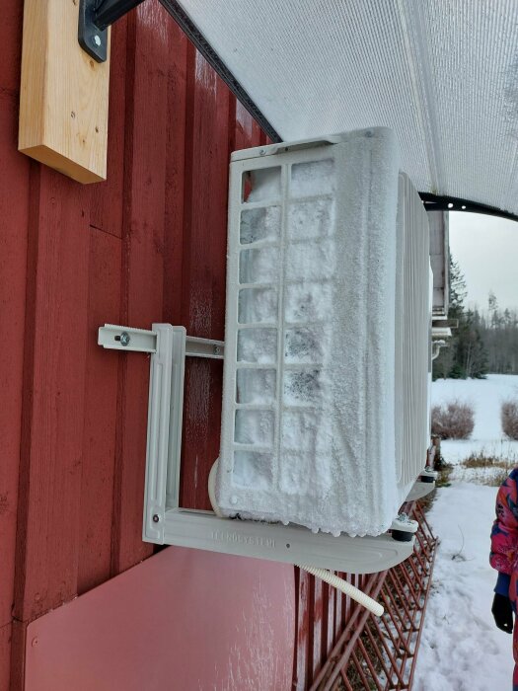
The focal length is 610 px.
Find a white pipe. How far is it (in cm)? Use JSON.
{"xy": [311, 570], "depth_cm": 88.0}
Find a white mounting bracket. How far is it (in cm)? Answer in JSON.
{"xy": [207, 522], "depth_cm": 90.2}
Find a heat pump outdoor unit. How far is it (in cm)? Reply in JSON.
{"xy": [304, 365], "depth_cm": 80.9}
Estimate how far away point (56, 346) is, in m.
0.779
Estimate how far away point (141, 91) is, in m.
0.947
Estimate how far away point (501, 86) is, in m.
1.230
